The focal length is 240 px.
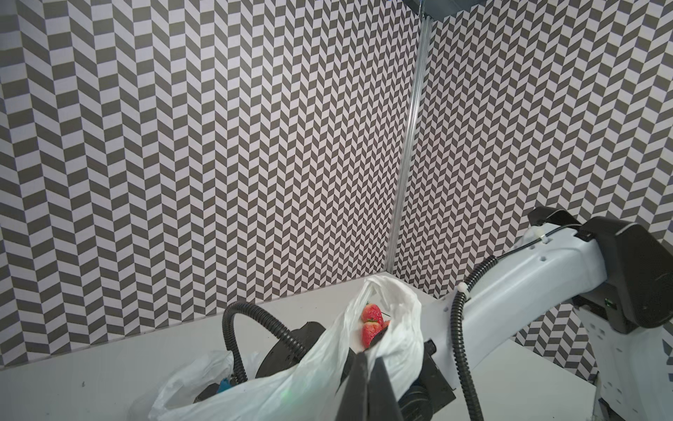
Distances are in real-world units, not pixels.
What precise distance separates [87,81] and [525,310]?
0.721m

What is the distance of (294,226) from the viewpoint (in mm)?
744

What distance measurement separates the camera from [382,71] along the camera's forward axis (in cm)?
83.5

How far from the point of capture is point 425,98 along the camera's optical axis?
0.908 meters

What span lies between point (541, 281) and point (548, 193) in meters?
0.578

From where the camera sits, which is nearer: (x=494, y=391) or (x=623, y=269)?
(x=623, y=269)

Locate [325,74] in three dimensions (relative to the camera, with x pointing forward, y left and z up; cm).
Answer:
(68.9, 9.6, 41.8)

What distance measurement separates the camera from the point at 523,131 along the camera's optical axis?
26.85 inches

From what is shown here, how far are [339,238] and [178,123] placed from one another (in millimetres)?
553

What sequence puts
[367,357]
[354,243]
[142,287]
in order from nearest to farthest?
[367,357]
[142,287]
[354,243]

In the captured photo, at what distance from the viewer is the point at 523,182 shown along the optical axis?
2.292 ft

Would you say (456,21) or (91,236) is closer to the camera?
(91,236)

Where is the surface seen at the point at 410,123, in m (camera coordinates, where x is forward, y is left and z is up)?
(0.963, -0.212, 0.396)

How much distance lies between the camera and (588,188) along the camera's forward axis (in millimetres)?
581

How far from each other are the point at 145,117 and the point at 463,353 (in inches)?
25.62

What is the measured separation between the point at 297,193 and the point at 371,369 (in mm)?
683

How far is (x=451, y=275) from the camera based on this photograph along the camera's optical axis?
0.869m

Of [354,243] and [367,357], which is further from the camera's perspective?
[354,243]

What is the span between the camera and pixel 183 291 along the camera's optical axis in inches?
22.67

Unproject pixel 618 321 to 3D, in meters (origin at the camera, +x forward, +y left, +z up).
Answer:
(0.230, -0.254, -0.085)

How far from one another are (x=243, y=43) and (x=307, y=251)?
544 millimetres

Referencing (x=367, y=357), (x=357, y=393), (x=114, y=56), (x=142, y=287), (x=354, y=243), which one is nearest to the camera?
(x=357, y=393)

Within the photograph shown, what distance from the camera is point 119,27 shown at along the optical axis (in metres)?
0.417
